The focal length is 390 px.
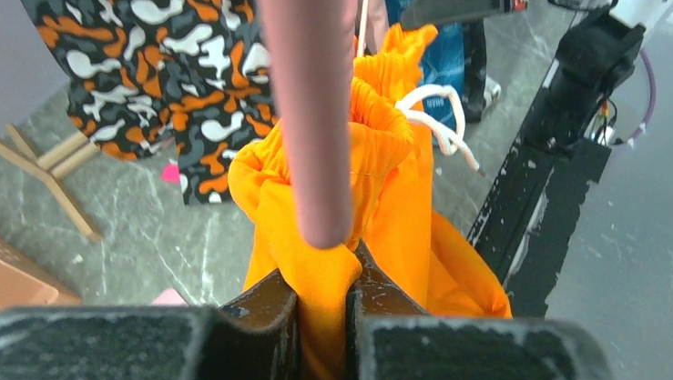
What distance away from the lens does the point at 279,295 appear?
8.5cm

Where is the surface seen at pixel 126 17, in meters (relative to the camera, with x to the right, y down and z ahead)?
(-0.271, -0.223, 0.517)

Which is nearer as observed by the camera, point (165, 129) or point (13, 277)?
point (13, 277)

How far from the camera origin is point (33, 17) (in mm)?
538

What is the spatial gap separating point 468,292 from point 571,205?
0.19 m

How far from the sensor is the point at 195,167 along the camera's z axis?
0.56 meters

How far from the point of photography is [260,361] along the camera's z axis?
0.159 feet

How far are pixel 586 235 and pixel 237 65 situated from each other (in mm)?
488

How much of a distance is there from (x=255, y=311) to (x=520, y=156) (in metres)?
0.55

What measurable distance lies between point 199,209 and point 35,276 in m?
0.20

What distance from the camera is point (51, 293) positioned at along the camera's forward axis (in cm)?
48.2

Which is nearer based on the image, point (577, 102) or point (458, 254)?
point (458, 254)

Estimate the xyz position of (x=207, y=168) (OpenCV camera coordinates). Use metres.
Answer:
(-0.181, -0.030, 0.561)

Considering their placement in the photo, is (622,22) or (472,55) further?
(472,55)

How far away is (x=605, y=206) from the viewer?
49.6cm

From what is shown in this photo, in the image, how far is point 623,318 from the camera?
43.3cm

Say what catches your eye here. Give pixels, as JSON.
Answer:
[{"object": "orange fabric", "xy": [397, 216]}]

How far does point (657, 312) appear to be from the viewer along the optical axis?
43.1cm
